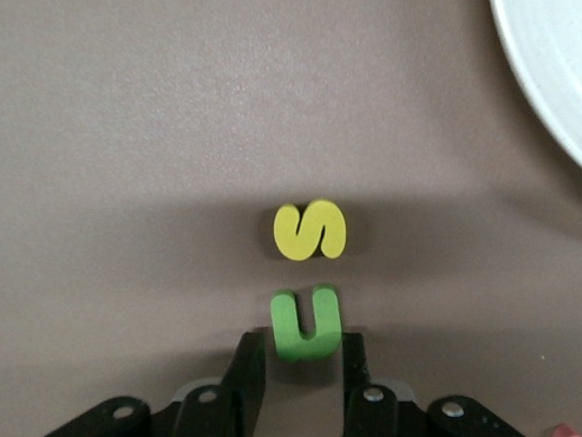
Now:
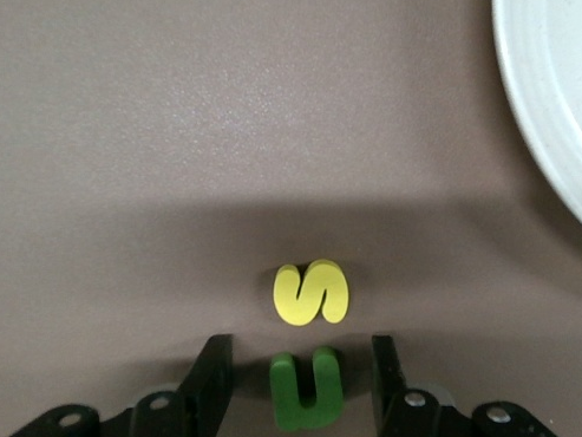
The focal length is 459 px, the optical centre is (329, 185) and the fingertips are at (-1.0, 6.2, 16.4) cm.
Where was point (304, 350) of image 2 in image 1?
[304, 283]
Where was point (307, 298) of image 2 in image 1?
[306, 233]
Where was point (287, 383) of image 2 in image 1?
[287, 315]
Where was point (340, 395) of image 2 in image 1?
[339, 328]
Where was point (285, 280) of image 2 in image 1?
[284, 216]
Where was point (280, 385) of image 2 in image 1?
[280, 318]
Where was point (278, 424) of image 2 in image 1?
[279, 354]
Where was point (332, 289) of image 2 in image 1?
[330, 226]
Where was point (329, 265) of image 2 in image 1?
[328, 203]
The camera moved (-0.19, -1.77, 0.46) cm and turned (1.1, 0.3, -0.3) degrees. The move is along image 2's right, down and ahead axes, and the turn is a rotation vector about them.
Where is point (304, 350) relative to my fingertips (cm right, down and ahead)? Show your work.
Same point in image 1: (304, 283)
Lens distortion: small
Corrected for the turn = (304, 283) rotated by (-1.1, -0.3, 0.3) degrees = (301, 292)
Shift in y = 292 − 350 = -58 px
Pixels from centre = 292 − 185 = 107 px
Depth = (focal length × move down − pixels from centre × move ahead) / shift = (459 × (-1.77) − 107 × 0.46) / (-58) = (-812.43 − 49.22) / (-58) = -861.65 / (-58) = 14.9 cm
Right of the camera = (x − centre x) × depth / focal length = (304 − 329) × 14.9 / 459 = -0.8 cm
Down from the camera = (y − centre y) × depth / focal length = (350 − 185) × 14.9 / 459 = 5.4 cm
From the fingertips = (right, down, depth) − fingertips = (-0.8, 5.4, 14.9) − (-1.0, 6.2, 16.4) = (0.2, -0.8, -1.5) cm
Would closing now pinch that exact spot? maybe
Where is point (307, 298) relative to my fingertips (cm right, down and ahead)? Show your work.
Same point in image 1: (306, 233)
Lens distortion: small
Corrected for the turn = (306, 233) rotated by (-1.1, -0.3, 0.3) degrees = (303, 242)
Shift in y = 242 − 298 = -56 px
Pixels from centre = 242 − 185 = 57 px
Depth = (focal length × move down − pixels from centre × move ahead) / shift = (459 × (-1.77) − 57 × 0.46) / (-56) = (-812.43 − 26.22) / (-56) = -838.65 / (-56) = 15.0 cm
Right of the camera = (x − centre x) × depth / focal length = (307 − 329) × 15.0 / 459 = -0.7 cm
Down from the camera = (y − centre y) × depth / focal length = (298 − 185) × 15.0 / 459 = 3.7 cm
From the fingertips = (right, down, depth) − fingertips = (-0.7, 3.7, 15.0) − (-1.0, 6.2, 16.4) = (0.3, -2.5, -1.4) cm
Would closing now pinch that exact spot? no
